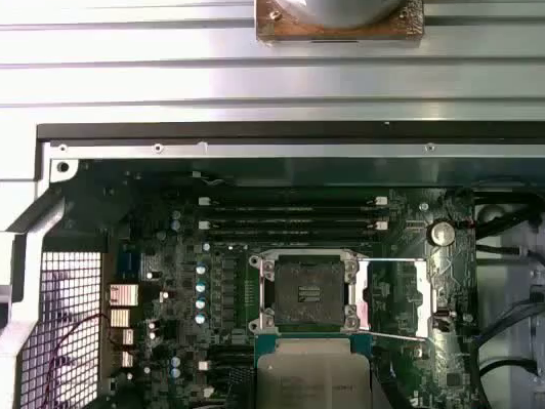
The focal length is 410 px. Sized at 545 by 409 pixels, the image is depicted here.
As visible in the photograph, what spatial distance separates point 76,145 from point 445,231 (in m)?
0.281

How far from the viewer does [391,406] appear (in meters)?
0.114

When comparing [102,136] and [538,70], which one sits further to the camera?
[538,70]

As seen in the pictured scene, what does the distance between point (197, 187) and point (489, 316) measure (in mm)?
279

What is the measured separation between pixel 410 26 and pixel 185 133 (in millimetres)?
271

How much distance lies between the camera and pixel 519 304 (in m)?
0.278

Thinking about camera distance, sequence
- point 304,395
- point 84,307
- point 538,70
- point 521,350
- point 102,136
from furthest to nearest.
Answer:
point 538,70, point 521,350, point 84,307, point 102,136, point 304,395

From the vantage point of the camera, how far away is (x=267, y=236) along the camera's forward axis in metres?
0.350

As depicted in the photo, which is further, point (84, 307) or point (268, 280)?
point (268, 280)

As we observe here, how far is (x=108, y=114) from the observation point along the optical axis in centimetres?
39.1

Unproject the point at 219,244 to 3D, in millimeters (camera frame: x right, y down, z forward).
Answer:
(-45, 35, 351)

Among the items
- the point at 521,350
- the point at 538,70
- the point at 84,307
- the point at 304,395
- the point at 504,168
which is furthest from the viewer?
the point at 538,70

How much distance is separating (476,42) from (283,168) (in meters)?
0.240

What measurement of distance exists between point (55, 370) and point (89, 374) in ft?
0.151

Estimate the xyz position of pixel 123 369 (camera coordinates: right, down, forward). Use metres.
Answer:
(-0.124, 0.137, 0.334)

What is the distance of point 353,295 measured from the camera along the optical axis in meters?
0.332

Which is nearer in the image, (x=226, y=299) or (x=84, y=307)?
(x=84, y=307)

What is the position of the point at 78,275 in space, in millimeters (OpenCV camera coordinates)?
(-137, 50, 288)

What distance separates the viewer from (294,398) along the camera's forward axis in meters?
0.150

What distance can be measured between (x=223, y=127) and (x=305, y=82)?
201mm

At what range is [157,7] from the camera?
404mm

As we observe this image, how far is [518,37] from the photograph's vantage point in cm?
37.8

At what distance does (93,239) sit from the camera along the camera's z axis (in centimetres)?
30.6
